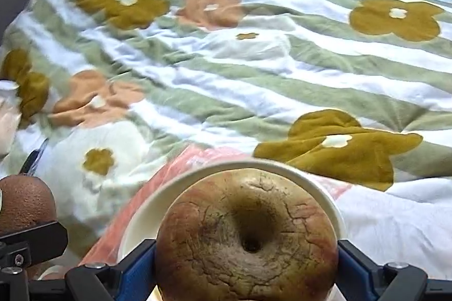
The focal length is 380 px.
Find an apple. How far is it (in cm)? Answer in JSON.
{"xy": [245, 260], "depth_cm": 11.2}
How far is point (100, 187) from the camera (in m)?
0.701
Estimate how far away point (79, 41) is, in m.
1.042
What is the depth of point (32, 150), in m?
0.824
